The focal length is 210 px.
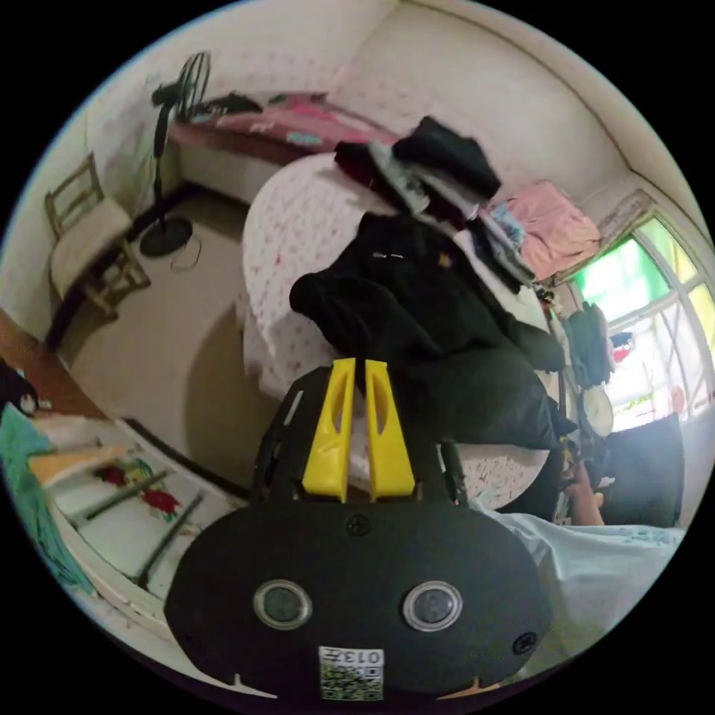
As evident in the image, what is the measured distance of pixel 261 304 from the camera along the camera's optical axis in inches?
10.74

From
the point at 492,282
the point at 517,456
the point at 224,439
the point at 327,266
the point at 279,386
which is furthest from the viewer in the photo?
the point at 224,439

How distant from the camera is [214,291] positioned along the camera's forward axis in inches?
39.72

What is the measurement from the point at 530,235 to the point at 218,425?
2892 mm

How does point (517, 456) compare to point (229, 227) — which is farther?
point (229, 227)

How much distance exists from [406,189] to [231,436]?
118.2cm

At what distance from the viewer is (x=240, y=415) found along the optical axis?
90.6cm

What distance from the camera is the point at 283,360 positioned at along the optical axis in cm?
26.3

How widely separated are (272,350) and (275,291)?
0.10m

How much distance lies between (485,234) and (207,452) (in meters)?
1.58

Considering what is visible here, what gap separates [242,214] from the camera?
1180 millimetres

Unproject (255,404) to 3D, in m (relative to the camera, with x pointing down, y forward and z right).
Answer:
(0.212, 0.957, -0.526)

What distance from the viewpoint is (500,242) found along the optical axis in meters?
0.63

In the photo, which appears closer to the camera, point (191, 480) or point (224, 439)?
point (191, 480)

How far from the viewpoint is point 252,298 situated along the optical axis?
0.884 feet

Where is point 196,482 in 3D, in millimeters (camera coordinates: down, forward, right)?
(391, 483, -532)

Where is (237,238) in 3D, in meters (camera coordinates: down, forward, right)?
(-0.843, 1.137, -0.847)

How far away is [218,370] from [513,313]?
53.21 inches

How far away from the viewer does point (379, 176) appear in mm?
437

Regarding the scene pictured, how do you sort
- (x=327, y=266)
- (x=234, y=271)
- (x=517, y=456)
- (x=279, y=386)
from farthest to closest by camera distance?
(x=234, y=271) > (x=517, y=456) > (x=327, y=266) > (x=279, y=386)

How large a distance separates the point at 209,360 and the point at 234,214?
1.13 metres

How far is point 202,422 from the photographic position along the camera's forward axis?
815mm
